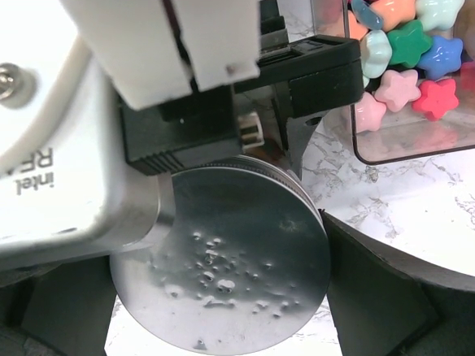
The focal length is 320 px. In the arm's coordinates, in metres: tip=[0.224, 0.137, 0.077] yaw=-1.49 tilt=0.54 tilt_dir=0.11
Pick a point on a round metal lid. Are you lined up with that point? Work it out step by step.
Round metal lid: at (236, 278)
Where the gripper would land: (220, 221)
Offset right in the picture ≈ 0.006 m
Offset up in the picture ≈ -0.008 m
Picture right, in the arm's axes = (cos(yaw), sin(yaw)) = (cos(-1.49), sin(-1.49)) = (0.081, -0.997)
Picture up, in the arm's axes = (-sin(yaw), cos(yaw)) = (0.997, 0.081)
Move = offset right * picture right + offset up * picture up = 0.006 * (0.081, -0.997) + (-0.008) * (0.997, 0.081) = (-0.007, -0.007) m
New position = tip + move = (0.224, 0.137) + (-0.007, -0.007) = (0.217, 0.130) m
Distance to move = sqrt((-0.007)^2 + (-0.007)^2) = 0.010 m
Lined up (within 0.02 m)? 0.010 < 0.02, so yes
